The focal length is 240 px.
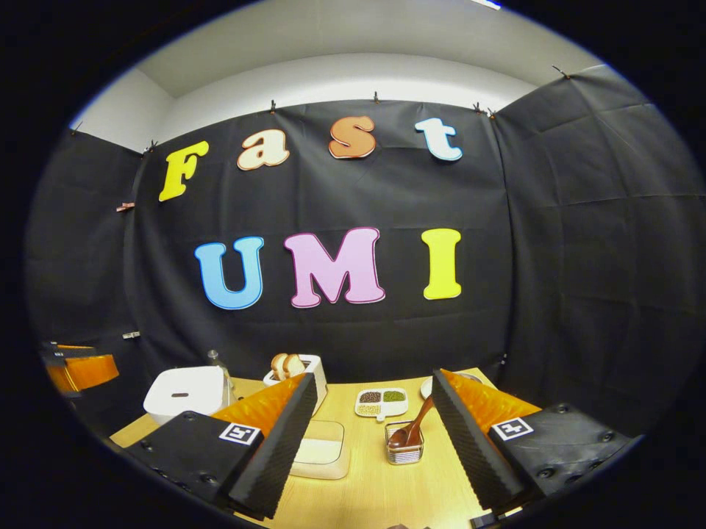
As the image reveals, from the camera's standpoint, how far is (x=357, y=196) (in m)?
0.894

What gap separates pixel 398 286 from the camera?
34.62 inches

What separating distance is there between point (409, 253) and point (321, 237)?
1.112ft

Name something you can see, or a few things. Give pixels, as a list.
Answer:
- yellow wooden counter (370, 485)
- shiny wire metal chopstick holder (404, 452)

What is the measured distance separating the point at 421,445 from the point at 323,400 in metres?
0.418

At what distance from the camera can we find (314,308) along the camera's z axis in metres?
0.874

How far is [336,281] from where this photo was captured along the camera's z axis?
87.7cm

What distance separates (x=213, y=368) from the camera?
0.547 meters

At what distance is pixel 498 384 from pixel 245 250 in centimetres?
135.1

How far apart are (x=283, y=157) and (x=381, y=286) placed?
0.734 meters

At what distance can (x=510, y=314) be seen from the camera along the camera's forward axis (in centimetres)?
88.6

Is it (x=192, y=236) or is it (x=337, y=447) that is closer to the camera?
(x=337, y=447)

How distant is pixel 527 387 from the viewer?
2.313 feet

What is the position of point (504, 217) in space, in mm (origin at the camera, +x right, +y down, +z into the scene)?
(690, -251, 912)

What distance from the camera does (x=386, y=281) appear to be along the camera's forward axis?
0.880 metres

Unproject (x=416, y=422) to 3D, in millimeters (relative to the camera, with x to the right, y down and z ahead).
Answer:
(125, 373, 376)

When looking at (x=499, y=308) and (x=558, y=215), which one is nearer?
(x=558, y=215)

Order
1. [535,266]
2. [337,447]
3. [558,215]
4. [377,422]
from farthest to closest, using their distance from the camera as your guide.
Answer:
1. [535,266]
2. [558,215]
3. [377,422]
4. [337,447]
